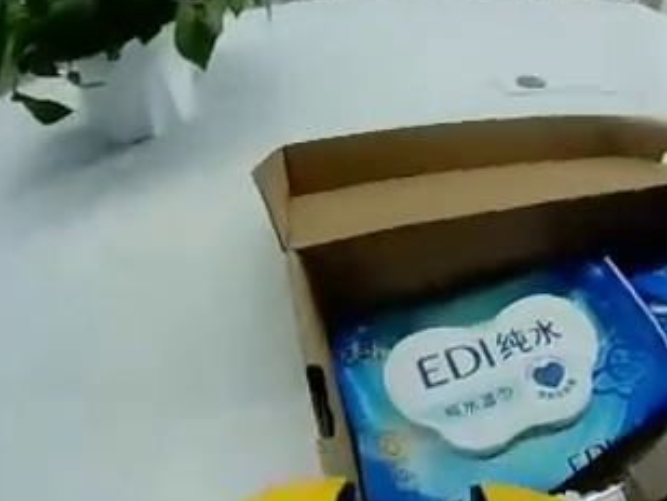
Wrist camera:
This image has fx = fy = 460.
more distant: the cardboard shoe box @ (350, 175) or the soft blue wipes pack @ (491, 381): the cardboard shoe box
distance camera to the table @ (26, 359): 29.6 cm
spatial distance the surface at (113, 57) to the soft blue wipes pack @ (491, 381): 45.2 cm
